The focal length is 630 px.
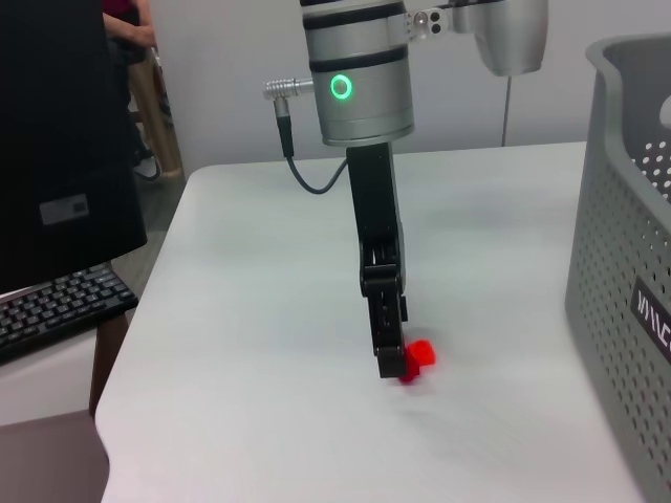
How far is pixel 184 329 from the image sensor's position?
0.494 metres

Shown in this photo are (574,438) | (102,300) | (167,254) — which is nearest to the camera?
(574,438)

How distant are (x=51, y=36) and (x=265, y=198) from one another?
25.6 cm

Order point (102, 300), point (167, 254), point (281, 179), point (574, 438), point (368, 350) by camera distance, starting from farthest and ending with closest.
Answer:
point (102, 300) > point (281, 179) > point (167, 254) > point (368, 350) > point (574, 438)

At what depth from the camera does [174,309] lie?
0.516m

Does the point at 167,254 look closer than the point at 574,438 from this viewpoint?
No

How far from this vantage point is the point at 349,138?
1.075 ft

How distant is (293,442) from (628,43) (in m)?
0.318

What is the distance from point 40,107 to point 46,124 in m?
0.019

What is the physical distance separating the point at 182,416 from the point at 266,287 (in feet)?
0.471

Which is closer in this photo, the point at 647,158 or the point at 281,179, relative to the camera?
the point at 647,158

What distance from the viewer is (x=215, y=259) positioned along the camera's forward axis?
0.574 m

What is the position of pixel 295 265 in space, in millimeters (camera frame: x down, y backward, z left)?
(9, -555, 41)

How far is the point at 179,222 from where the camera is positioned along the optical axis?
0.635 m

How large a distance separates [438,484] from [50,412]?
0.531 metres

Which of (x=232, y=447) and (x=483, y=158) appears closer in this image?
(x=232, y=447)

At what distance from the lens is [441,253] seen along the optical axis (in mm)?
556

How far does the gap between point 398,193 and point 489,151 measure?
140mm

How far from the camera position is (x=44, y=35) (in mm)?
615

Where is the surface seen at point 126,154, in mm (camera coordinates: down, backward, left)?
(-118, -744, 251)

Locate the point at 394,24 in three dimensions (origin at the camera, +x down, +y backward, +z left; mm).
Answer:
(-111, -305, -25)

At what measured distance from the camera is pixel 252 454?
1.273 ft

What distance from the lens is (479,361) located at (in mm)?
441
